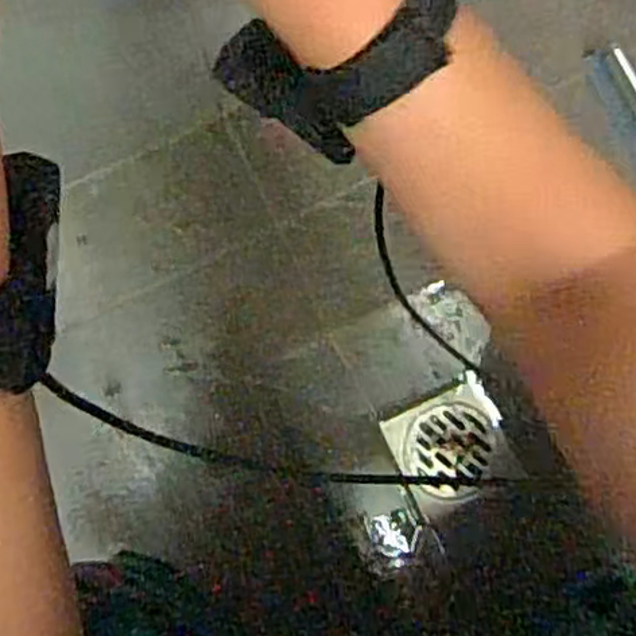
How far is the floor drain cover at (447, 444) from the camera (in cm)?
79.1
